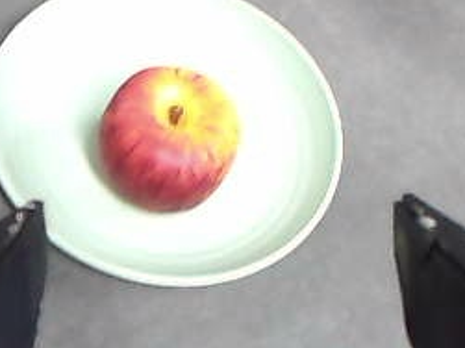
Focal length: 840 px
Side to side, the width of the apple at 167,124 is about 6.8 cm.
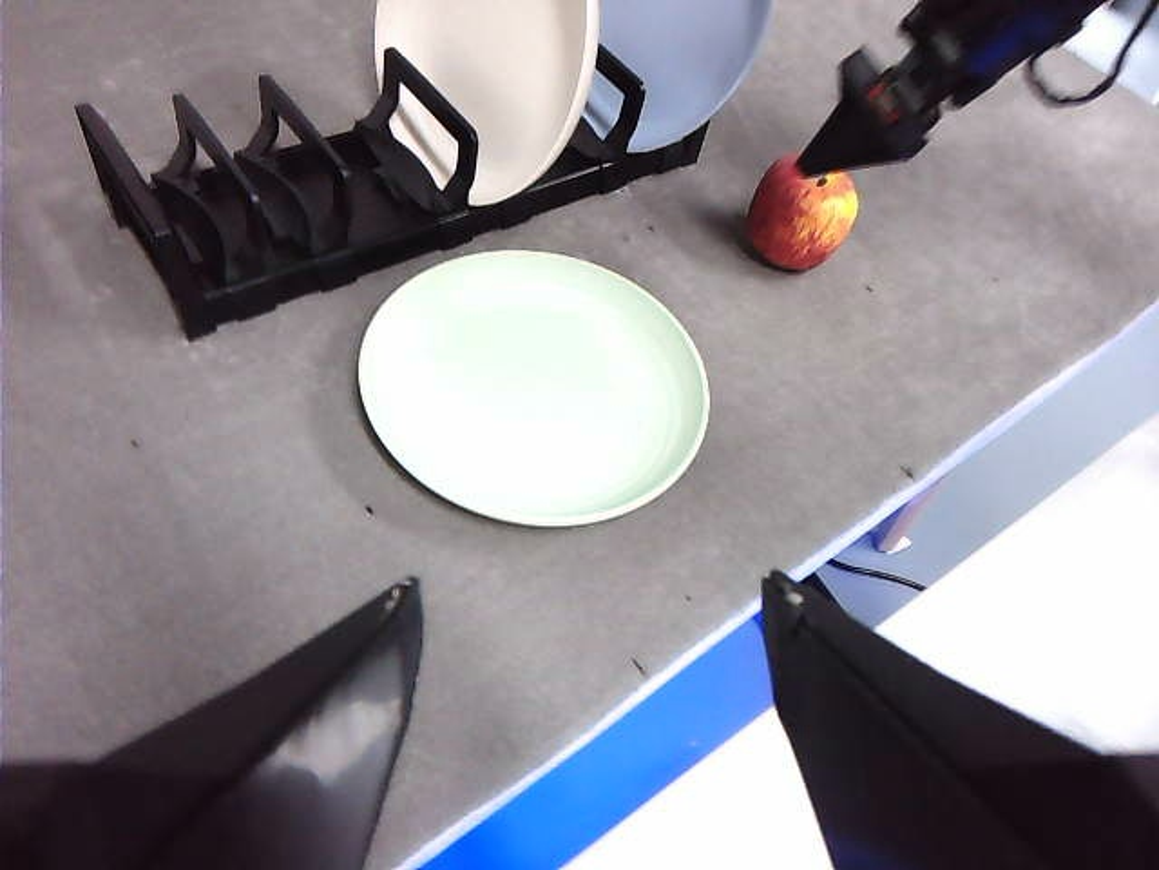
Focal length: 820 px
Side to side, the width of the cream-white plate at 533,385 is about 20.0 cm.
